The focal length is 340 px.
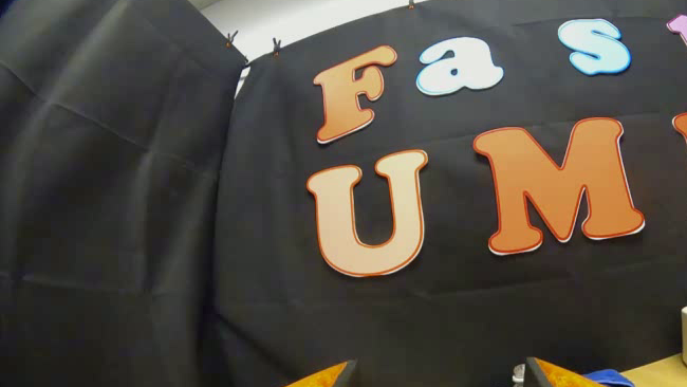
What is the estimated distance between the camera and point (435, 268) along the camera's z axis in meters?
0.603

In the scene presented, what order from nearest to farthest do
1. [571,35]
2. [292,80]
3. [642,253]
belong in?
[642,253] → [571,35] → [292,80]

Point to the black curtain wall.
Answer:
(81, 203)

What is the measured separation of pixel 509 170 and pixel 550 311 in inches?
12.79

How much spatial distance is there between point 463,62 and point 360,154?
35.8 cm

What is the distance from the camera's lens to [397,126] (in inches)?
29.15

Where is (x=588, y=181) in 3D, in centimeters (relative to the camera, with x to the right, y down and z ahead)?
(46.7, -3.6, 52.9)

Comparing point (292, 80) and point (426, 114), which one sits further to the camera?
point (292, 80)

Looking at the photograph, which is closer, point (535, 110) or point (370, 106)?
point (535, 110)

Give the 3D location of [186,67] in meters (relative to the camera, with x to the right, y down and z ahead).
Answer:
(-0.526, -0.447, 0.929)

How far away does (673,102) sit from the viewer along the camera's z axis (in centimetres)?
48.7

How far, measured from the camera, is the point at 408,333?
0.597 meters

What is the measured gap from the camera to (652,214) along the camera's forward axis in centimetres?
47.0

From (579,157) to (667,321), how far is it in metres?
0.469

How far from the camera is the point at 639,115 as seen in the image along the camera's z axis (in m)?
0.514

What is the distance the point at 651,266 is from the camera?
1.492ft

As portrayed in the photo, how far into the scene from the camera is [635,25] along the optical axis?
1.808ft

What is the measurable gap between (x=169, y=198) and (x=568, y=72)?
3.255 feet
